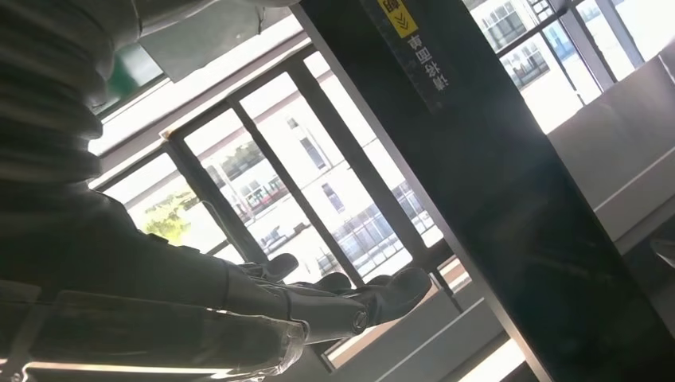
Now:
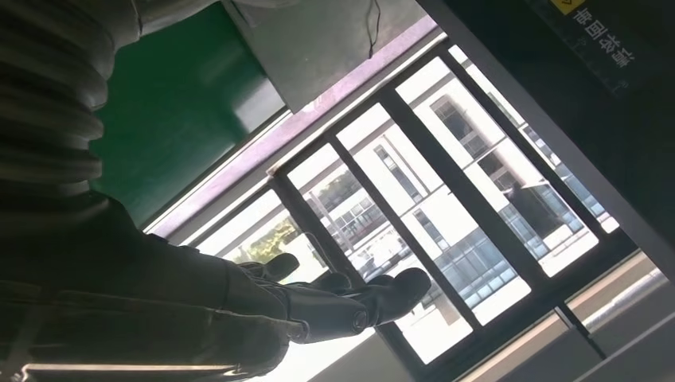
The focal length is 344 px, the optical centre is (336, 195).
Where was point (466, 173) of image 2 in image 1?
[365, 150]
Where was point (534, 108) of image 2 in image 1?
[371, 116]
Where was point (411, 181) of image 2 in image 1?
[319, 153]
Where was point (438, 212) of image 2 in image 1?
[342, 184]
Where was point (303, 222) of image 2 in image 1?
[200, 190]
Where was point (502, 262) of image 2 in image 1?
[394, 233]
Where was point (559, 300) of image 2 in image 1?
[433, 267]
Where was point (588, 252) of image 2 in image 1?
hidden
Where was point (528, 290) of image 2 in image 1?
[410, 259]
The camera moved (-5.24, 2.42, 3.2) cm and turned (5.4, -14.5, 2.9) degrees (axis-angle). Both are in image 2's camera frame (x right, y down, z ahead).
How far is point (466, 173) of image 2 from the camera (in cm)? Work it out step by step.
Same point in image 1: (365, 150)
Lens distortion: small
With the camera's turn undone = (365, 150) rotated by (-5.4, 14.5, -2.9) degrees = (454, 178)
Parallax in x = 454 - 466 = -12 px
Pixels from centre = 454 - 336 = 118 px
Depth = (focal length * move right - pixels from centre * move ahead) / parallax = (344 * (-5.24) - 118 * 3.2) / (-12) = (-1802.56 - 377.6) / (-12) = -2180.16 / (-12) = 181.7 cm
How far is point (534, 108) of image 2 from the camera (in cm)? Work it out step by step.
Same point in image 1: (371, 116)
Lens distortion: small
With the camera's turn undone = (371, 116) rotated by (-5.4, 14.5, -2.9) degrees = (458, 142)
Parallax in x = 458 - 534 = -76 px
Pixels from centre = 458 - 336 = 122 px
Depth = (focal length * move right - pixels from centre * move ahead) / parallax = (344 * (-5.24) - 122 * 3.2) / (-76) = (-1802.56 - 390.4) / (-76) = -2192.96 / (-76) = 28.9 cm
